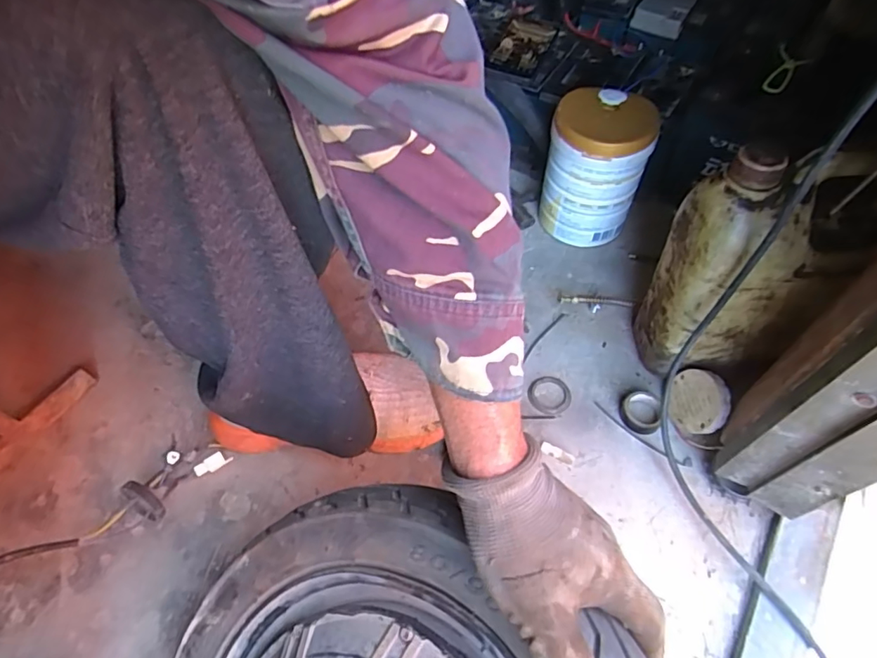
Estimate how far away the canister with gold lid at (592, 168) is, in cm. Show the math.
Edges: (613, 89), (582, 248)
True size ≈ 21.8 cm
Size in pixels = √((613 − 582)² + (248 − 89)²) = 162 px
Focal length ≈ 520 px
Depth = focal length × true size / size in pixels = 520 × 21.8 / 162 = 70.0 cm
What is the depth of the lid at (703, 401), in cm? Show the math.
Edges: (699, 368), (699, 434)
True size ≈ 7.1 cm
Size in pixels = 434 − 368 = 66 px
Depth = focal length × true size / size in pixels = 520 × 7.1 / 66 = 55.9 cm
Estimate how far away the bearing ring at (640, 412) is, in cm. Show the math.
Edges: (640, 390), (640, 434)
True size ≈ 5.0 cm
Size in pixels = 434 − 390 = 44 px
Depth = focal length × true size / size in pixels = 520 × 5.0 / 44 = 59.1 cm
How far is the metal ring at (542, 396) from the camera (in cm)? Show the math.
Edges: (527, 396), (571, 396)
True size ≈ 5.2 cm
Size in pixels = 571 − 527 = 44 px
Depth = focal length × true size / size in pixels = 520 × 5.2 / 44 = 61.5 cm
